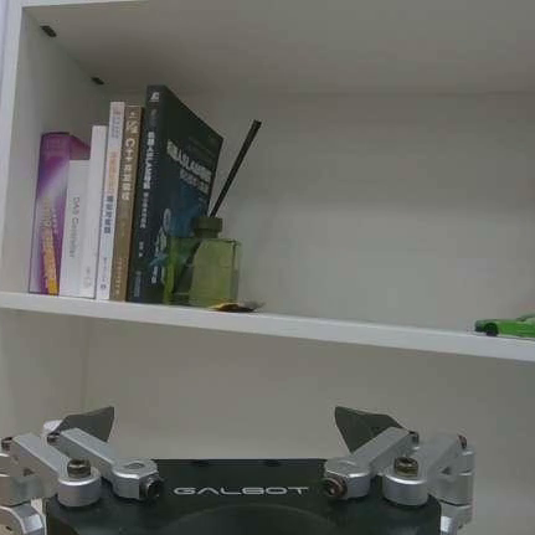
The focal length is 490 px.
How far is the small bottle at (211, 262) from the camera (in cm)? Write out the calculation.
Physical size ≈ 9.1 cm
Opposite edges: (168, 259), (238, 264)
Apparent size = √((238 - 168)² + (264 - 259)²) = 70 px
Distance = focal length · physical size / apparent size = 490 · 9.1 / 70 = 63.7 cm
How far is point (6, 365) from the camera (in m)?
0.584
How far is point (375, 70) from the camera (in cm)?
61.5
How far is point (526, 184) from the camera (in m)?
0.639
